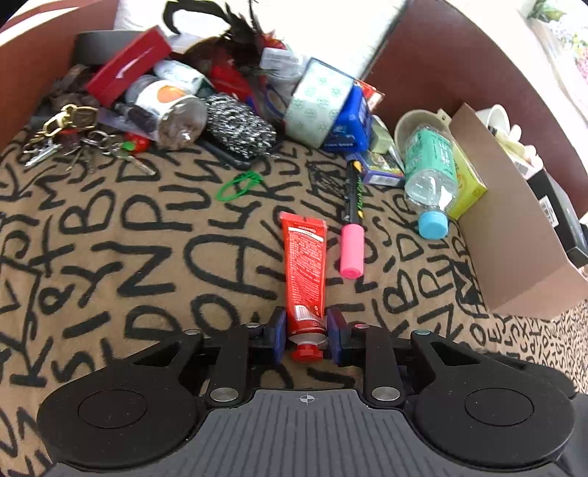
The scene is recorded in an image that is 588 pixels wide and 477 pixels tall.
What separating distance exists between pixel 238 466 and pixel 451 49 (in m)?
0.461

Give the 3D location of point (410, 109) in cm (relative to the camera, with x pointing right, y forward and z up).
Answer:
(16.4, 36.5, 21.7)

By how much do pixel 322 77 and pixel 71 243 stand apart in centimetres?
25.3

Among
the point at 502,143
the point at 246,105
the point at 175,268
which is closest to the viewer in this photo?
the point at 175,268

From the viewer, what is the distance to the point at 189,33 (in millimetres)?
257

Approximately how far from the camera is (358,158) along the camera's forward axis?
285mm

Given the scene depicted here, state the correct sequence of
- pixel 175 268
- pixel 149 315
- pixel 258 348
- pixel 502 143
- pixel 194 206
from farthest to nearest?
pixel 502 143 → pixel 194 206 → pixel 175 268 → pixel 149 315 → pixel 258 348

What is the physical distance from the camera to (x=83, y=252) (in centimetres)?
12.9

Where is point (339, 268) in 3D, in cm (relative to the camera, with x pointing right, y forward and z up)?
(2.6, 20.6, -1.4)

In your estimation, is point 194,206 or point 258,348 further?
point 194,206

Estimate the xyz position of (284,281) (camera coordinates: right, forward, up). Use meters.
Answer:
(-0.013, 0.179, -0.021)

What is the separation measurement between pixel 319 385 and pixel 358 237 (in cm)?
11.5

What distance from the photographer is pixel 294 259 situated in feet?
0.562

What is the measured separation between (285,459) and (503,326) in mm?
332

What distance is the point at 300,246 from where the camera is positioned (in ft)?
0.588

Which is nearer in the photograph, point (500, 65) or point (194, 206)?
point (194, 206)

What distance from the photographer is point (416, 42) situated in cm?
27.5

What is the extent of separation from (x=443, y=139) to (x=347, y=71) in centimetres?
16.8

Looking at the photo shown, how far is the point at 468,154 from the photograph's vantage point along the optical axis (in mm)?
325

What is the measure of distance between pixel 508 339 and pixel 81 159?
471mm

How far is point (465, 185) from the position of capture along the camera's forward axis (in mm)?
300

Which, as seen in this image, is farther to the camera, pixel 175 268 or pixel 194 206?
pixel 194 206

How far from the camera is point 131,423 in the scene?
0.043 meters
